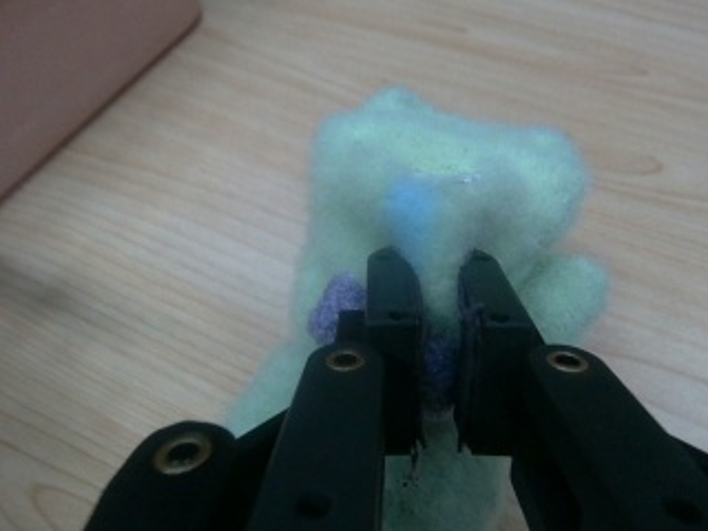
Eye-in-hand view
how far is it point (74, 253) to point (450, 355)
1. 69.6cm
2. 18.2cm
3. 28.5cm
4. 44.5cm

2. 18.2cm

is point (474, 297) closer than 4cm to the camera
1. No
2. Yes

1. No

what's the real distance point (518, 346) to point (450, 82)
1. 5.0cm
2. 20.5cm
3. 12.8cm
4. 8.0cm

2. 20.5cm

Give me the depth of point (675, 268).
1. 18.2cm
2. 37.1cm
3. 8.9cm

1. 18.2cm

Where along the depth axis is point (518, 346), counting from the camera?
1. 3.5cm
2. 15.9cm
3. 34.1cm
4. 7.4cm

4. 7.4cm

Depth estimate for point (450, 355), please.
1. 4.1cm
2. 9.0cm
3. 1.9cm
4. 0.9cm

2. 9.0cm

Who's closer to the camera, point (503, 368) or point (450, 82)?
1. point (450, 82)
2. point (503, 368)

2. point (503, 368)

Tell me how far it is between point (474, 297) and point (675, 268).
1. 7.0cm
2. 3.4cm
3. 14.5cm

3. 14.5cm

